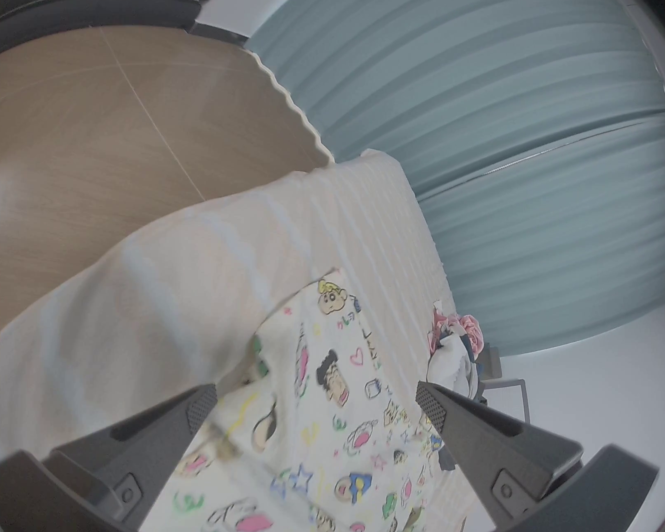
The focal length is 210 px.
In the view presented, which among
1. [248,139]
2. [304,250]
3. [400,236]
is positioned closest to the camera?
[304,250]

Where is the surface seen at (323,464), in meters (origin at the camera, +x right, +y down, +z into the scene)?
(-0.005, 0.186, 0.151)

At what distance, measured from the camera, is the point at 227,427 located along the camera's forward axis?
0.10 m

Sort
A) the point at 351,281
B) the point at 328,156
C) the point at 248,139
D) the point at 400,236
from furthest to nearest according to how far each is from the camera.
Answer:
the point at 328,156
the point at 248,139
the point at 400,236
the point at 351,281

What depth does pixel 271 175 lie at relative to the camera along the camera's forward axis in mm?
882

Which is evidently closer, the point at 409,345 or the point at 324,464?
the point at 324,464

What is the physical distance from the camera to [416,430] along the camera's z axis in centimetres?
32.2

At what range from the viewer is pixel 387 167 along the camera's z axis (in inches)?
30.99

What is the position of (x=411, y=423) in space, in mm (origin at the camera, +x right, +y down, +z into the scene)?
(154, 291, 326)

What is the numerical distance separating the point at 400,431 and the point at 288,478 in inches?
9.35

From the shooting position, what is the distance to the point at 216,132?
0.69m

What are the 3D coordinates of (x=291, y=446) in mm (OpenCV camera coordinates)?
(-31, 144, 134)

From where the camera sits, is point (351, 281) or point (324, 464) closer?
point (324, 464)

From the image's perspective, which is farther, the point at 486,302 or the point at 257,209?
the point at 486,302

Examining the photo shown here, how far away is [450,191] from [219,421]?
147.9cm

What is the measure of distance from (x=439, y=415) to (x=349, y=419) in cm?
17.1

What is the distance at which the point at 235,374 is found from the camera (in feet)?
0.42

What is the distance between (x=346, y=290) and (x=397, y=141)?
4.250 ft

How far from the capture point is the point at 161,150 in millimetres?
500

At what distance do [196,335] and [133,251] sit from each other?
77 millimetres

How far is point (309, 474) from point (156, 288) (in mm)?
194

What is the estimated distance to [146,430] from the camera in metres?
0.04

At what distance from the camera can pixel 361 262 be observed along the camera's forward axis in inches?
13.55
